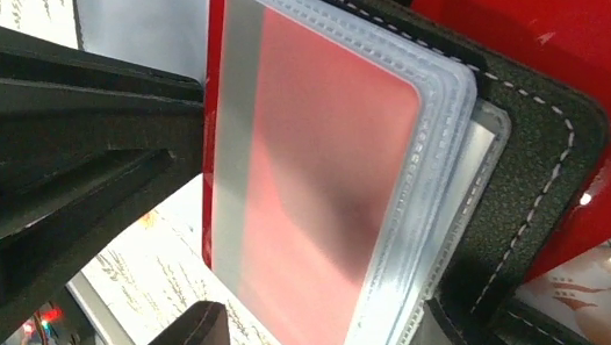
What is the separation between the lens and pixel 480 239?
0.08m

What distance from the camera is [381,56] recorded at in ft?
0.26

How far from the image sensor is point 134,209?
12.4 cm

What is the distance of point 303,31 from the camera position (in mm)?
87

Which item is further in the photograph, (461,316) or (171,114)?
(171,114)

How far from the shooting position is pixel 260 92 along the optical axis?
101 mm

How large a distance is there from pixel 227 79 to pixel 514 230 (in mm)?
65

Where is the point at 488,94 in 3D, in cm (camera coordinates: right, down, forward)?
(2.7, -1.1, 7.1)

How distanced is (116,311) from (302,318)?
0.675 ft

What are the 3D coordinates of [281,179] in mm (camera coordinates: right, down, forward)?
(-5, 1, 107)

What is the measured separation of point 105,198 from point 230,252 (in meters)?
0.04

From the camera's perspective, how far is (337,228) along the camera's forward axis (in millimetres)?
101

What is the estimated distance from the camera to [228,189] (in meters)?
0.12

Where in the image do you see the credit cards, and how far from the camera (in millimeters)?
(315,202), 102 millimeters

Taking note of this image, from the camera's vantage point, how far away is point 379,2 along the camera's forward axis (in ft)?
0.27

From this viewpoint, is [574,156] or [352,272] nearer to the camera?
[574,156]
